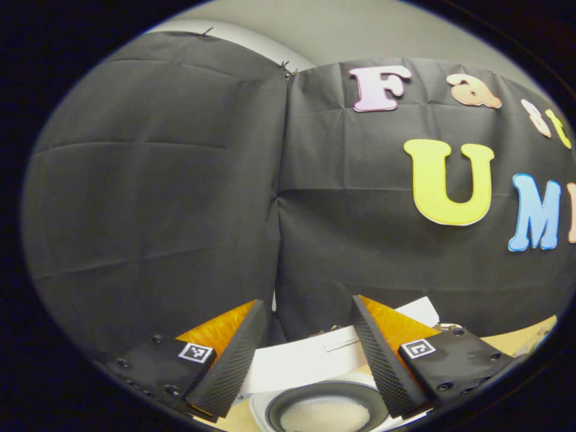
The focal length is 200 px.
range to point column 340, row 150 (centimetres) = 70.5
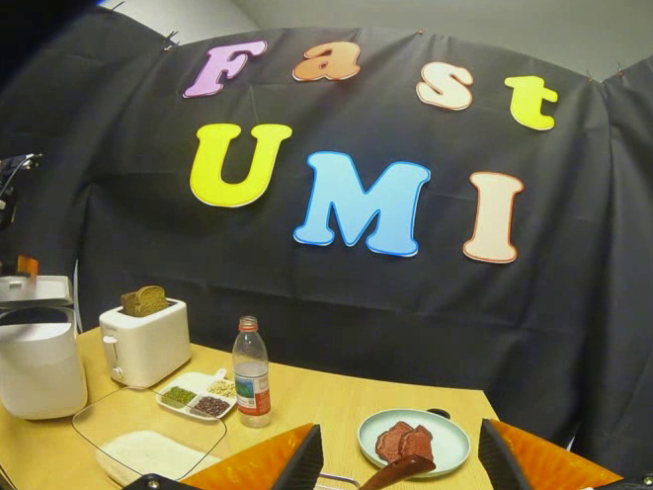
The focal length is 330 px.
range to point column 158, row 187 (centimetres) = 103.6
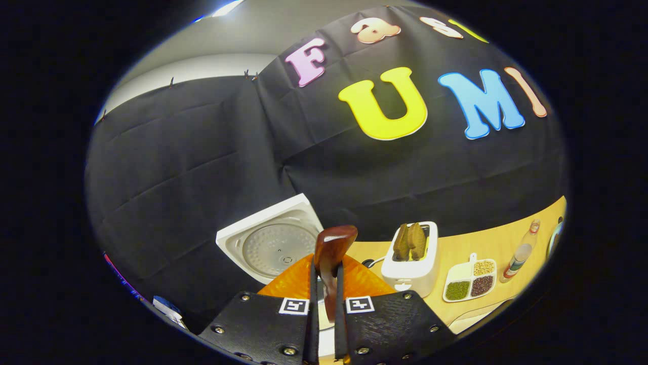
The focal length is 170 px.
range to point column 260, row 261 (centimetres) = 33.5
